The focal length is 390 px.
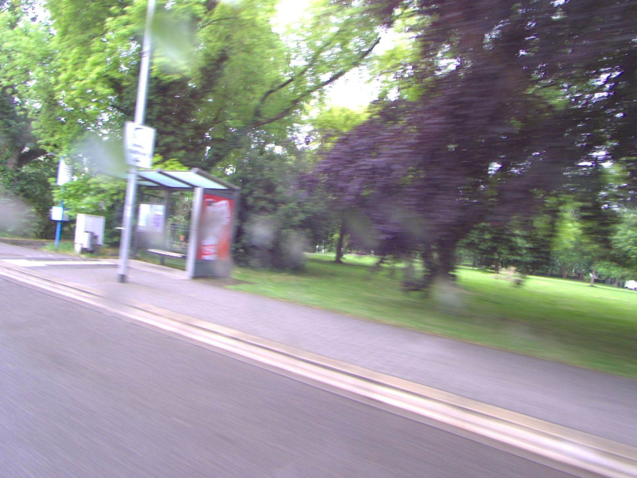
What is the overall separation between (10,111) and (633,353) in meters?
24.5

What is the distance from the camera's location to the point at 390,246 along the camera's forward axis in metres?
8.30

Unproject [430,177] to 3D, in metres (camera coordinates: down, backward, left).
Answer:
(-1.02, -6.90, -1.94)

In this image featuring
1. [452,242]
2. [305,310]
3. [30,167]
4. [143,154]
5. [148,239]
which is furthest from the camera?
[30,167]

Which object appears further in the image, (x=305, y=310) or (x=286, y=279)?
(x=286, y=279)

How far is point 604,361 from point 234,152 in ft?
56.2

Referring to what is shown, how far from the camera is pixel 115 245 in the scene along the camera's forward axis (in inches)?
603

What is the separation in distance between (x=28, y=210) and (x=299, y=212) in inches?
555

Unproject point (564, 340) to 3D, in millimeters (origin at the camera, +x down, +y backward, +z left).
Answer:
(2019, -8171, -5070)

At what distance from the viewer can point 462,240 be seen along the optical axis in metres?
11.5

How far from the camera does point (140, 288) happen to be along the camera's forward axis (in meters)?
8.31

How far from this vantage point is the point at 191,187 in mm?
11966

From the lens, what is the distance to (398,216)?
24.9ft

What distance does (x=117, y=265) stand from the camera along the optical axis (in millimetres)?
11791

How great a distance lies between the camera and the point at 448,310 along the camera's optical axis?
11.1 metres

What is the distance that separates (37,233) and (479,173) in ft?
76.8

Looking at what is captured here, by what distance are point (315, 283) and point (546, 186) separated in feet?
31.4

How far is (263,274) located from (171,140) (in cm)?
586

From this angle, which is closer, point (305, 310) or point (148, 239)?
point (305, 310)

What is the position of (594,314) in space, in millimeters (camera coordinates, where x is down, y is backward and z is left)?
(2716, -14860, -10326)

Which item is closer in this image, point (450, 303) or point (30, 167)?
point (450, 303)

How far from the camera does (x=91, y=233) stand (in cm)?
1274

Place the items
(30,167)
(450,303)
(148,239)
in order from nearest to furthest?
(450,303) < (148,239) < (30,167)
